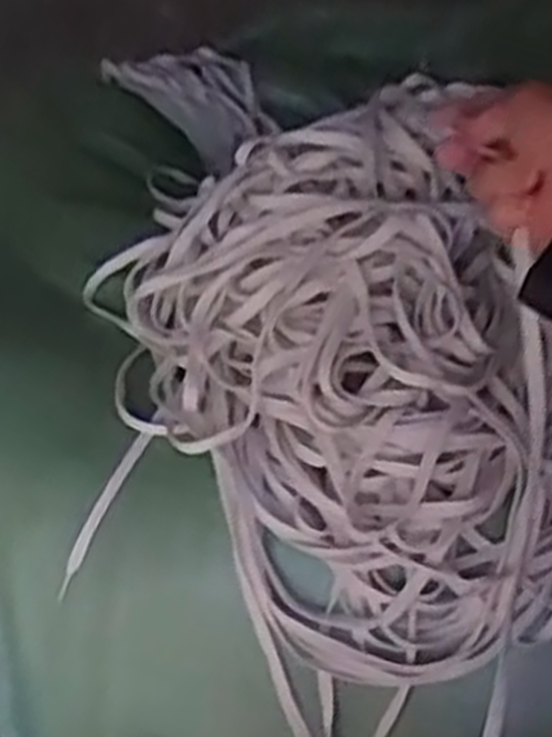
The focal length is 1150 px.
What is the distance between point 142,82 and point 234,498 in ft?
2.242

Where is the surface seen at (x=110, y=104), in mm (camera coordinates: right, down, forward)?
(-157, -247, 1144)

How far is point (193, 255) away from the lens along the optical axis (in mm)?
756

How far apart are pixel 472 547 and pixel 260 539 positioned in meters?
0.118

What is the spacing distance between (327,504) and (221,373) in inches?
4.41

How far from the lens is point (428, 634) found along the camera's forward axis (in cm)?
62.5

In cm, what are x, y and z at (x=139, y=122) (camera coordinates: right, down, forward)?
(-12.7, -22.6, 112.2)

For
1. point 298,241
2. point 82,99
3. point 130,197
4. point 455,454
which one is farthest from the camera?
point 82,99

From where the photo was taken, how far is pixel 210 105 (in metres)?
1.214

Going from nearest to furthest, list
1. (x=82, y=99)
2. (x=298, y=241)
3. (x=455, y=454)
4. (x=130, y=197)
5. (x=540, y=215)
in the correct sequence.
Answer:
1. (x=540, y=215)
2. (x=455, y=454)
3. (x=298, y=241)
4. (x=130, y=197)
5. (x=82, y=99)

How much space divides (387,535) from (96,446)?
0.660ft

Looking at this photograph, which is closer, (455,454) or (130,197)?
(455,454)

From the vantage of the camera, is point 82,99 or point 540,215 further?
point 82,99

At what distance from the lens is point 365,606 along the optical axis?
0.630 metres

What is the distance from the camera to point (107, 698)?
27.61 inches

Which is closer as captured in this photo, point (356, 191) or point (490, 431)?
point (490, 431)

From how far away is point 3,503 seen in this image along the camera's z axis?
723 millimetres

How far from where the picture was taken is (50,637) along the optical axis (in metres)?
0.711

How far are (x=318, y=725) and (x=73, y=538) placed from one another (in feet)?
0.628

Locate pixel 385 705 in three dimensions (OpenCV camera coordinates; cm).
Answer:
(6.2, 19.1, 63.4)

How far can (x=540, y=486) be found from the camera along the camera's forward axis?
642 millimetres

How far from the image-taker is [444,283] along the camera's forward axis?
2.166 feet

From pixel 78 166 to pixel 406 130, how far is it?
0.379 metres
